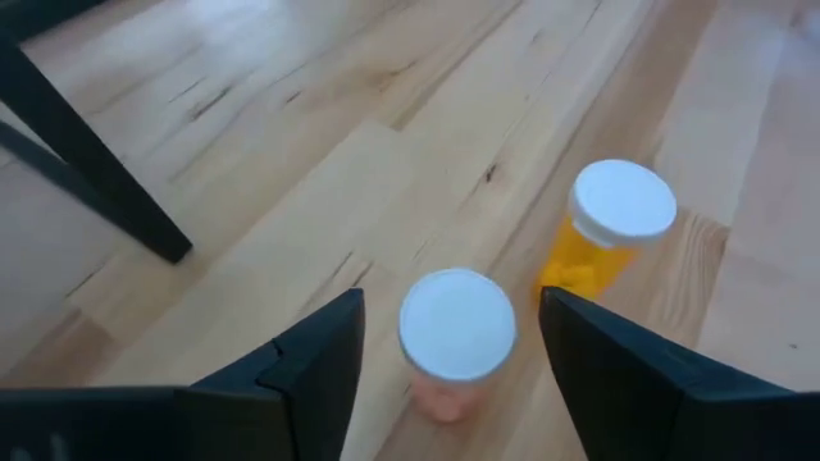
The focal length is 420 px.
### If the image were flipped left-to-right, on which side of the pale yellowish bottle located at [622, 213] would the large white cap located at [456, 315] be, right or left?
Right.

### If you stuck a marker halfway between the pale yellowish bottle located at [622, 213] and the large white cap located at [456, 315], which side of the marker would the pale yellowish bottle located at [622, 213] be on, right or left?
Right.

